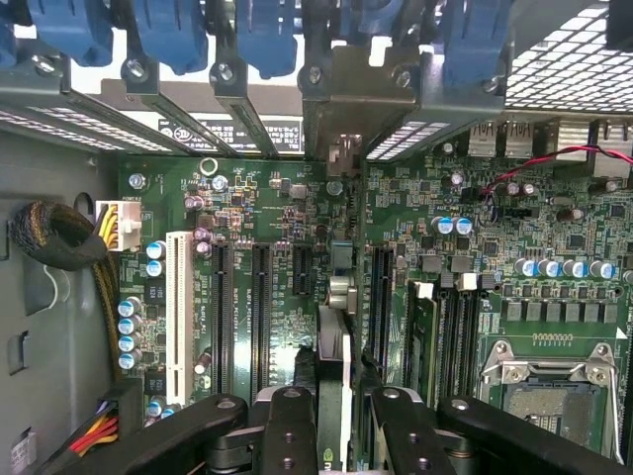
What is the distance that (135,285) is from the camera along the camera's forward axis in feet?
0.658

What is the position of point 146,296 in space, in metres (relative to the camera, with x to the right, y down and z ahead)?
(-0.086, 0.028, 0.198)

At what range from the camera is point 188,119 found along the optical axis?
118 millimetres

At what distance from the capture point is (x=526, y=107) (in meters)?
0.160

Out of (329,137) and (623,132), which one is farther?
(623,132)

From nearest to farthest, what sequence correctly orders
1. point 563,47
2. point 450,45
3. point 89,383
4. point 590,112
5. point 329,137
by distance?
point 450,45 < point 563,47 < point 329,137 < point 590,112 < point 89,383

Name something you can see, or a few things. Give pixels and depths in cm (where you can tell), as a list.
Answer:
- CPU socket (539, 386): 20.8 cm
- gpu (334, 341)
- motherboard (277, 208): 20.0 cm

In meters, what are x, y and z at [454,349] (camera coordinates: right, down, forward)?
(0.073, 0.057, 0.205)

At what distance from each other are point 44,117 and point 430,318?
0.538 ft

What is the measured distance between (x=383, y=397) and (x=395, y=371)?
0.106m

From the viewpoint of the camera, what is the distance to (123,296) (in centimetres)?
20.1

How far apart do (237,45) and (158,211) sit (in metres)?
0.139

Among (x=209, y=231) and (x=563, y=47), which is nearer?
(x=563, y=47)

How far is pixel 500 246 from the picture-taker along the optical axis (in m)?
0.204

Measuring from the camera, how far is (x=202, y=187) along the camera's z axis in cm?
19.8

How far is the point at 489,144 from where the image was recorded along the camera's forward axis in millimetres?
184

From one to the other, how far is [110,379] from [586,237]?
0.264 meters

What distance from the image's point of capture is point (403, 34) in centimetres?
8.6
